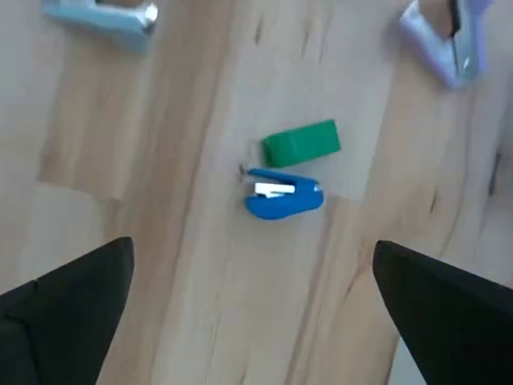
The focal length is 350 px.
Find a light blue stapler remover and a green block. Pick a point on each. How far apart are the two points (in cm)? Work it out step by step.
Light blue stapler remover: pixel (126, 21), depth: about 15.2 cm
Green block: pixel (304, 143), depth: about 17.4 cm
Gap across the image: about 9.7 cm
Depth gap = 17.4 - 15.2 = 2.2 cm
Total distance = sqrt(gap across the image^2 + depth gap^2) = sqrt(9.7^2 + 2.2^2) = 9.9 cm
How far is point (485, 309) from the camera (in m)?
0.066
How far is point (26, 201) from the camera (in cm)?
17.5
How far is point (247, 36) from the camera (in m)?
0.185
